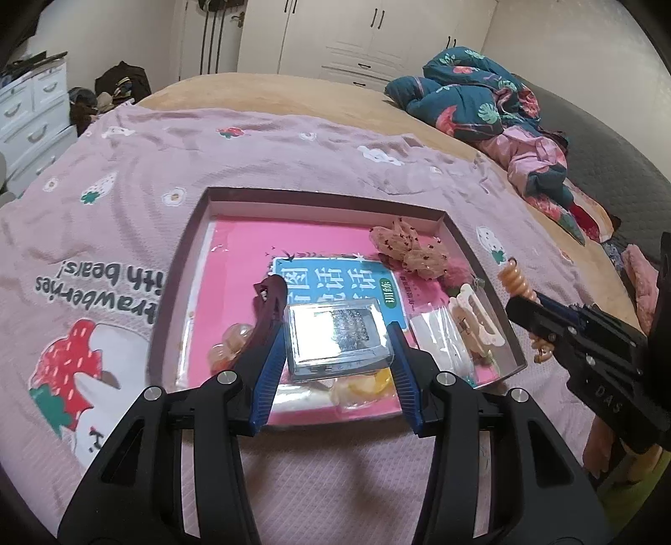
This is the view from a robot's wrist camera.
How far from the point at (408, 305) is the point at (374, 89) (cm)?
Approximately 261.0 centimetres

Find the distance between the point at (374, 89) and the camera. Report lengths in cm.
Approximately 210.4 centimetres

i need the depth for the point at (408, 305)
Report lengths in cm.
Approximately 24.5 centimetres

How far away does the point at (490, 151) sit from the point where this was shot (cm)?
Approximately 85.0 centimetres

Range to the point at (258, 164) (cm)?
Approximately 34.7 centimetres

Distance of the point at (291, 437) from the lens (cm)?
Approximately 14.4 centimetres

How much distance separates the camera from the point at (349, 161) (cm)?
Approximately 41.4 centimetres

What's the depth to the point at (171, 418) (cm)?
Approximately 6.0 centimetres

